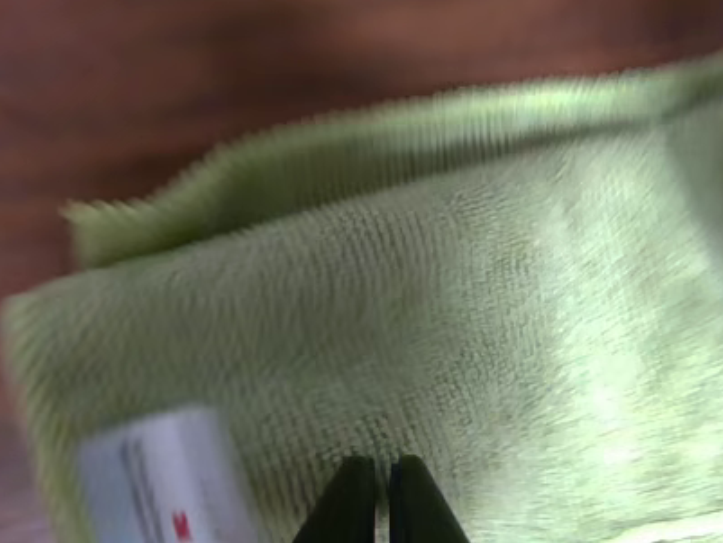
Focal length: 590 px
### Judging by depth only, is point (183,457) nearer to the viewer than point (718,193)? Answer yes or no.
yes

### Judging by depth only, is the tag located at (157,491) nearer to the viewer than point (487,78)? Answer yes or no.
yes

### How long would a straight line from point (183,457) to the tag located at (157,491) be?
6 millimeters

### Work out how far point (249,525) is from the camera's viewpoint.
99 millimeters

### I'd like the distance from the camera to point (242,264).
102 millimeters

